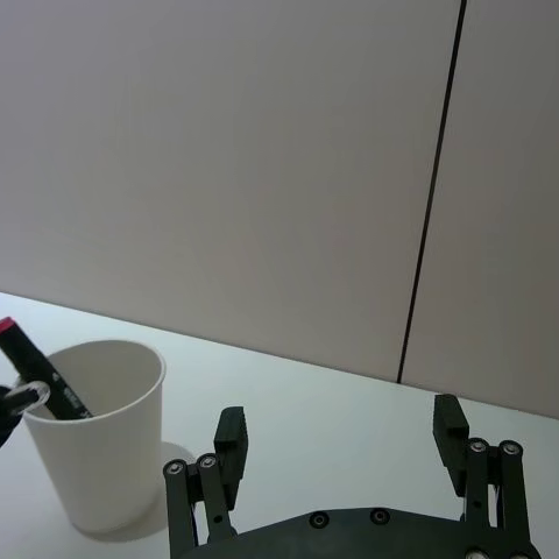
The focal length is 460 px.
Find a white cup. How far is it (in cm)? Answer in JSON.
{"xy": [103, 459], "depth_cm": 27.5}
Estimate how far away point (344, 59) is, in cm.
38.6
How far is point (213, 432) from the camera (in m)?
0.414
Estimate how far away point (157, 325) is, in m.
0.552
